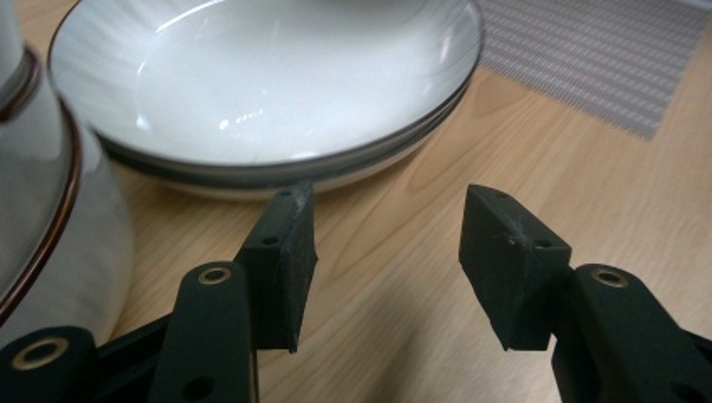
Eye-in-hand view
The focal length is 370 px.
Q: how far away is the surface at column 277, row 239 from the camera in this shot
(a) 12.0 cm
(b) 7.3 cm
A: b
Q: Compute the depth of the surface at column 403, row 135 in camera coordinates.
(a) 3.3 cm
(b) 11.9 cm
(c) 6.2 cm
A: b
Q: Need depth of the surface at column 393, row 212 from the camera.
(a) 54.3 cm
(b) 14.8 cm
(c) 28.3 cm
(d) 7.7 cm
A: b
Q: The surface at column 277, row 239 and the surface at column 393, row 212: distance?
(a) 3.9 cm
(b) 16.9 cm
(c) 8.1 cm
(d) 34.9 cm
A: c
